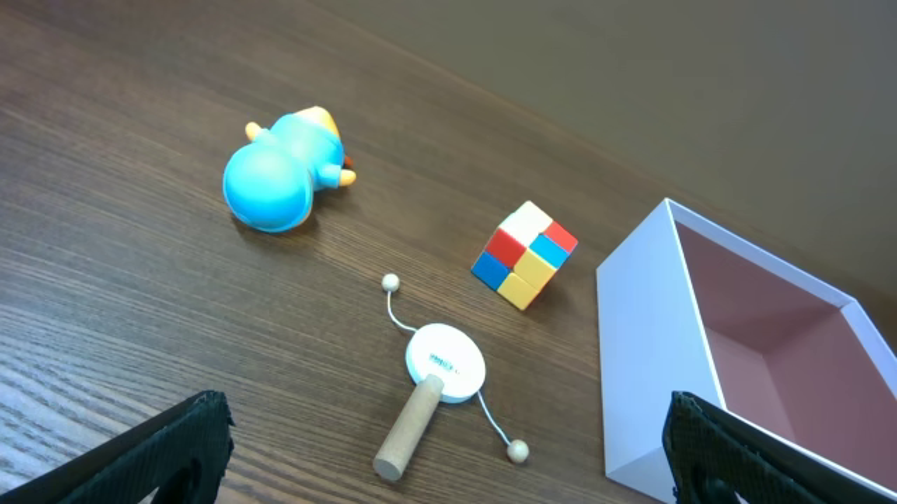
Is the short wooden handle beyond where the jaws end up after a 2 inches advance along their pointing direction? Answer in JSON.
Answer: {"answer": true}
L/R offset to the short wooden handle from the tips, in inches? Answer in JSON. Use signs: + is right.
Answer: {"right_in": -0.9}
